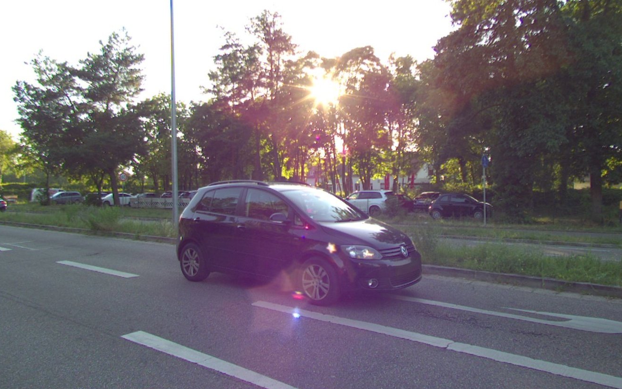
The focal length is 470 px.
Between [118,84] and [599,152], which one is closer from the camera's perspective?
[599,152]

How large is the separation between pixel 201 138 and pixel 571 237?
4469 centimetres

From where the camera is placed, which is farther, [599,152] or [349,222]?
[599,152]

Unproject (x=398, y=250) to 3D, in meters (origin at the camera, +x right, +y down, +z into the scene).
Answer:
(1.12, 0.69, 6.02)

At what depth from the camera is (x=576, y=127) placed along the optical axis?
71.5ft

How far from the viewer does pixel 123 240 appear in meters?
14.1

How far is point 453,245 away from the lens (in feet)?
30.1

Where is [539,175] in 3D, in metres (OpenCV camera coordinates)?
(11.17, -0.89, 23.00)

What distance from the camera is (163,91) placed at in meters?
68.1

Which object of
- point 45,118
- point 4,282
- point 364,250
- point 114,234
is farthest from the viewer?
point 45,118

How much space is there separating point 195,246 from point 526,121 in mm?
18063

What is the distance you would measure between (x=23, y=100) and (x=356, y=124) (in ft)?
89.7

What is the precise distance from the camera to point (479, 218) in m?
26.2

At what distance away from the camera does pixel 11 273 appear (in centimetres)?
864

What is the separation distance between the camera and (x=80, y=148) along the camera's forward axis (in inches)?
1637

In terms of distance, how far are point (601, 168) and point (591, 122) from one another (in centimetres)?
300

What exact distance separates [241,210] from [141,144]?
33815mm

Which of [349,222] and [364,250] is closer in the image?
[364,250]

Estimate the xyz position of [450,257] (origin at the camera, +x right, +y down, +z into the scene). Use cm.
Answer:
(249, 110, 847)

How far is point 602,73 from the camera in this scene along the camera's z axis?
63.3ft

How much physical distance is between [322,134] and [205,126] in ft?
67.4

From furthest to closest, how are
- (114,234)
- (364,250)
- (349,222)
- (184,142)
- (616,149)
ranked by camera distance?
(184,142)
(616,149)
(114,234)
(349,222)
(364,250)

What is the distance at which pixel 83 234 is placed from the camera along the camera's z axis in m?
15.9
